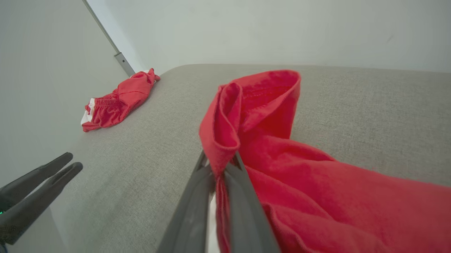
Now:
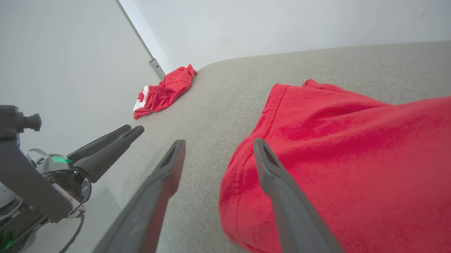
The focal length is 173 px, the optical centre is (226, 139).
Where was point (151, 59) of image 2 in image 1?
[117, 52]
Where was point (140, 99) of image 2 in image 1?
[88, 112]
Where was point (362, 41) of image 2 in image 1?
[333, 56]
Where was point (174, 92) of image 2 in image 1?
[127, 106]
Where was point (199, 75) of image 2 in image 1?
[160, 82]
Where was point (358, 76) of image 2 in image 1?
[317, 116]
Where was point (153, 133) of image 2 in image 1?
[97, 158]
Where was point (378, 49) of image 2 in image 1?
[343, 79]
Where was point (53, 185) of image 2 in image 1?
out of view
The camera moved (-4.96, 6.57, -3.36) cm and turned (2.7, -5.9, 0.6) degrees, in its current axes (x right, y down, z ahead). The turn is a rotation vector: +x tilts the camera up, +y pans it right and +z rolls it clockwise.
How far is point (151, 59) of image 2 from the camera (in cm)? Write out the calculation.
Same point in image 1: (117, 52)
Lens distortion: small
With the camera's turn undone = (117, 52) rotated by (-2.7, 5.9, -0.6) degrees = (142, 67)
Parallax in x = 142 − 151 = -9 px, too small to triangulate
Depth by eye ≈ 104.7 cm
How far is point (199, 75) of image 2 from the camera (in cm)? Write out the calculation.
Same point in image 1: (160, 82)
Lens distortion: small
With the camera's turn undone = (160, 82) rotated by (-2.7, 5.9, -0.6) degrees = (180, 93)
Parallax in x = 180 − 199 = -19 px
Pixels from centre = 180 − 226 = -46 px
Depth = (focal length × move right − pixels from centre × move ahead) ÷ parallax = (173 × (-4.96) − (-46) × (-3.36)) ÷ (-19) = (-858.08 − 154.56) ÷ (-19) = -1012.64 ÷ (-19) = 53.3 cm
